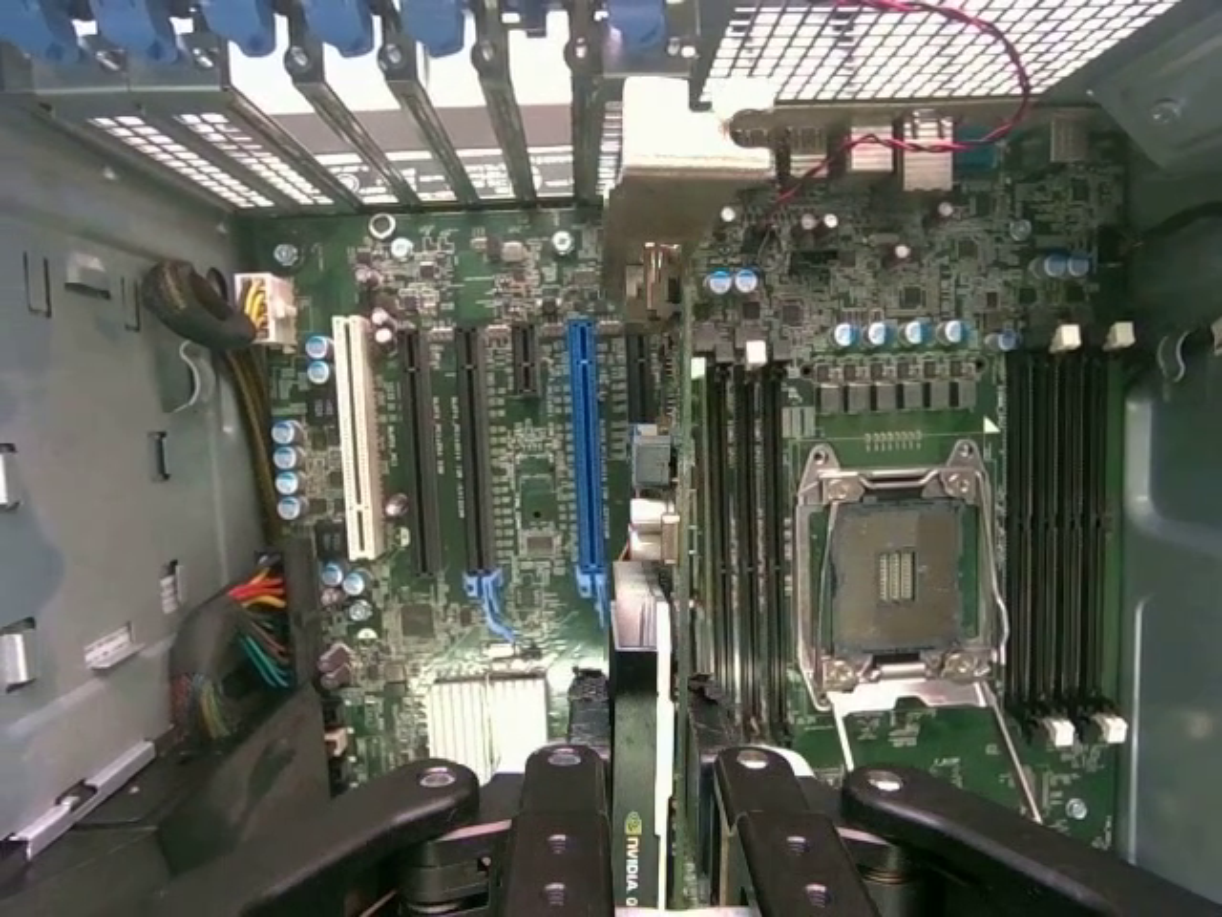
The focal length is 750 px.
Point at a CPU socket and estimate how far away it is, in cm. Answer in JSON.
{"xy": [898, 600], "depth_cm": 28.7}
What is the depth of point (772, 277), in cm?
27.6
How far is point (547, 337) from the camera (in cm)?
27.5
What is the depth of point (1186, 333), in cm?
25.7
